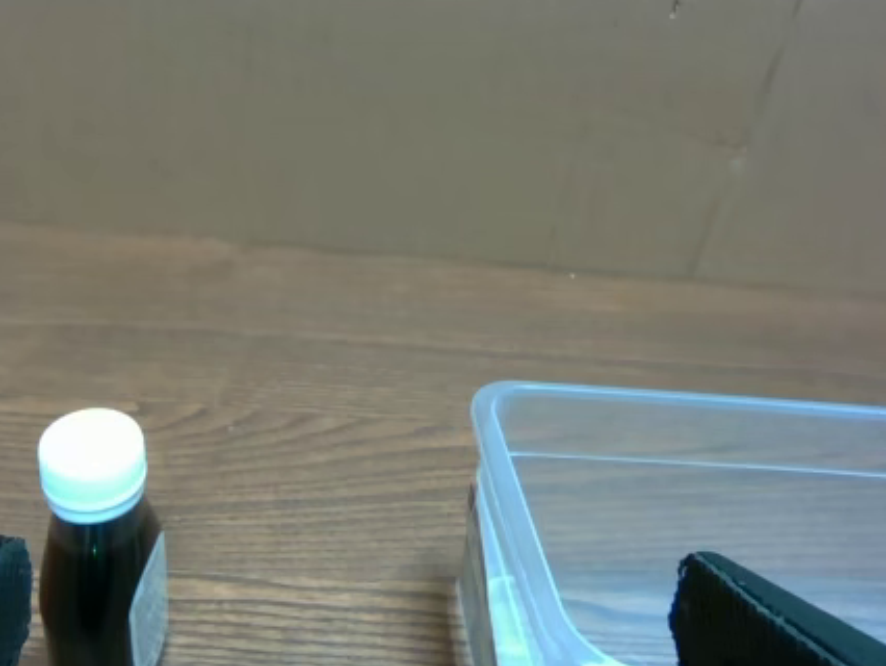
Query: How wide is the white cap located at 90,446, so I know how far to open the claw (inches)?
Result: approx. 1.2 inches
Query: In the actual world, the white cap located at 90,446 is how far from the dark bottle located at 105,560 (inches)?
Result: approx. 1.3 inches
